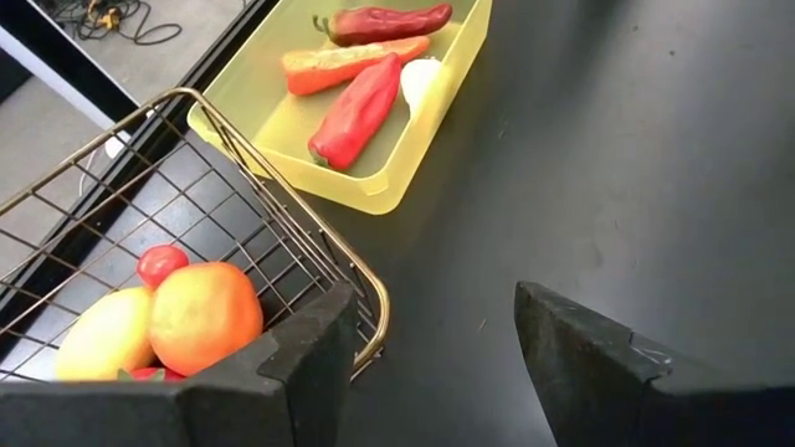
Could you tell me the side and height adjustment to line the gripper up with the orange fruit located at (205, 323)?

13.1 cm left; 8.4 cm down

How deep is the orange fruit located at (205, 323) relative to the fingertips, in the gripper's pointing direction?

~11.5 cm

What distance lies between the red fruit located at (164, 258) and the tips of the gripper?

~25.4 cm

